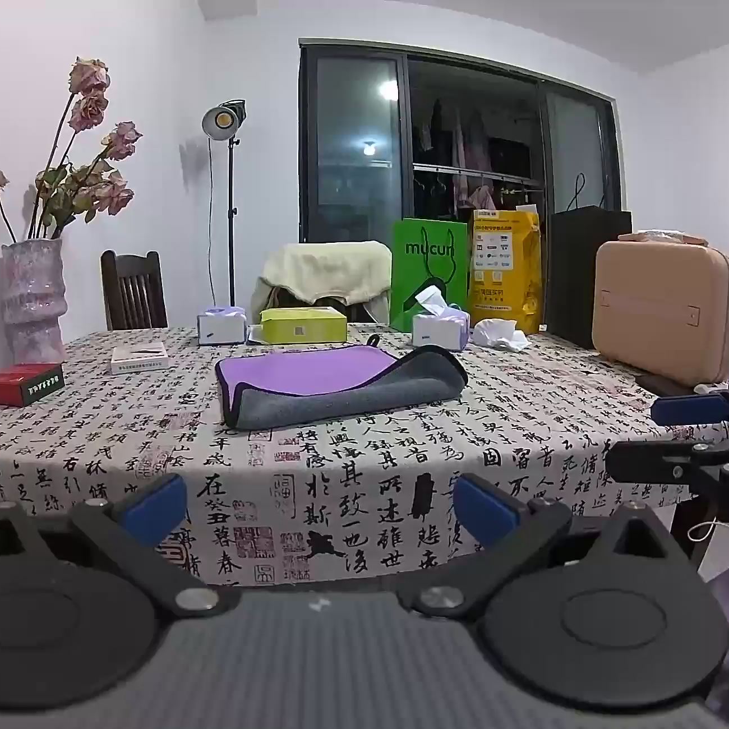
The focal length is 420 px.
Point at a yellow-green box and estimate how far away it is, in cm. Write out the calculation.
Location: (304, 324)
Edge pixels: (260, 326), (347, 324)
Apparent span = √((347 − 260)² + (326 − 324)²) = 87 px
True span ≈ 17.7 cm
Depth = focal length × true span / apparent span = 420 × 17.7 / 87 = 85.4 cm
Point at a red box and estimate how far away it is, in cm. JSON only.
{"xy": [19, 383], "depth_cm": 45.2}
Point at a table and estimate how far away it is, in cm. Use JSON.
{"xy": [100, 449], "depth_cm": 35.8}
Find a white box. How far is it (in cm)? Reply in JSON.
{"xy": [139, 358], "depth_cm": 63.6}
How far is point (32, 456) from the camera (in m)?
0.33
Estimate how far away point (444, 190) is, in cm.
319.5
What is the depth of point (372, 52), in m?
2.06
